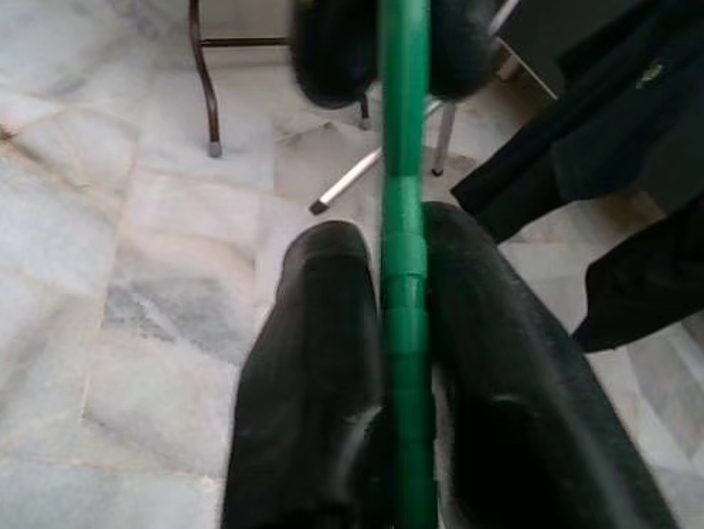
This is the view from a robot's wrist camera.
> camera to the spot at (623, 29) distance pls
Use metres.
1.022
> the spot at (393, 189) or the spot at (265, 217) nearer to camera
spot at (393, 189)
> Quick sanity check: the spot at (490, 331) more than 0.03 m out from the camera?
Yes
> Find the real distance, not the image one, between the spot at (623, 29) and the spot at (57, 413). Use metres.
1.105
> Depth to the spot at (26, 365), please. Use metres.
0.772
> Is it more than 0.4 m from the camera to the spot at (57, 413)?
Yes
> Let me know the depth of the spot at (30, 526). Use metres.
0.669
